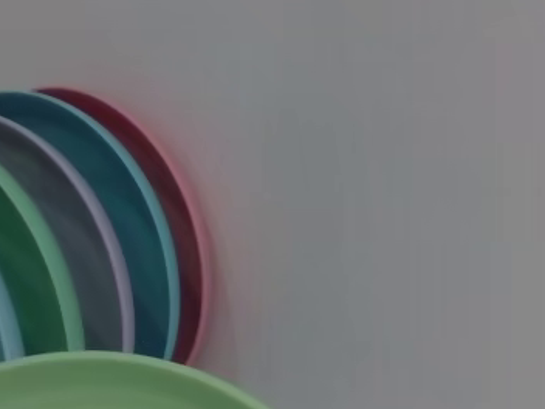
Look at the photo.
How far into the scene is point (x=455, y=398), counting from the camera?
43.8 cm
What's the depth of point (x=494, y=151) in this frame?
39.4 cm
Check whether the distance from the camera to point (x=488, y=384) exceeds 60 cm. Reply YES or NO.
NO
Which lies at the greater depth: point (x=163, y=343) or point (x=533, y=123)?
point (x=163, y=343)
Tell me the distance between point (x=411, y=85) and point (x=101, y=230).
14.7 cm
